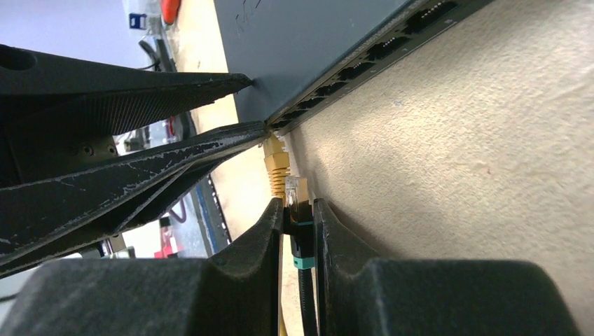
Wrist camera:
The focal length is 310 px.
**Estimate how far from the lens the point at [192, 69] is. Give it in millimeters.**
It's roughly 352 mm from the lens.

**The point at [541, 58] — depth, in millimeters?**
I'd estimate 65 mm.

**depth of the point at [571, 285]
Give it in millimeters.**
67 mm from the camera.

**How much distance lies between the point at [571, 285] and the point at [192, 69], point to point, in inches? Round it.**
Approximately 15 in.

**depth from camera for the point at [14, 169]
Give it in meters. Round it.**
Close to 0.10 m.

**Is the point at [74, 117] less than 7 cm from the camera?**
No.

